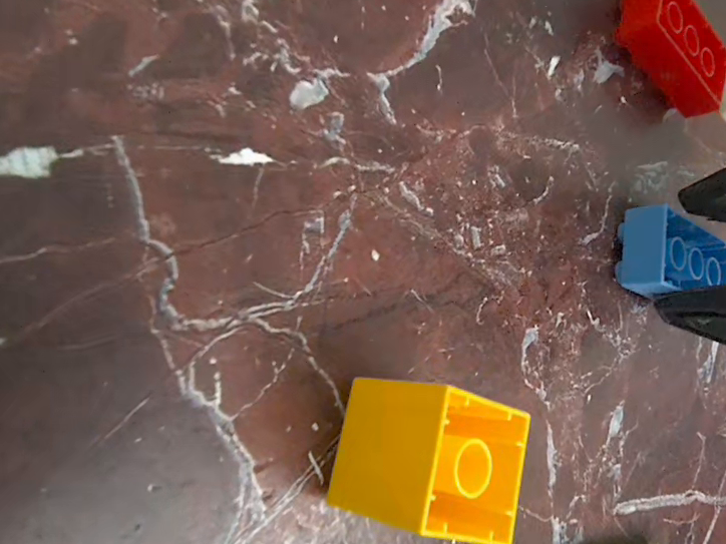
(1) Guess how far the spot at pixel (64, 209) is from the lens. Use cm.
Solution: Approximately 15.3 cm
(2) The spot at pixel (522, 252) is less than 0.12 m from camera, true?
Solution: No
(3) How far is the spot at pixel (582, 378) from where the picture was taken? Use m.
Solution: Approximately 0.261 m
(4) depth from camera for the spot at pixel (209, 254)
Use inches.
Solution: Approximately 6.8 in
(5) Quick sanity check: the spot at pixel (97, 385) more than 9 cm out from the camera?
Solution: Yes
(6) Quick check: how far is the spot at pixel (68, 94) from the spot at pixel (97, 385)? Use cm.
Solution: Approximately 6.0 cm
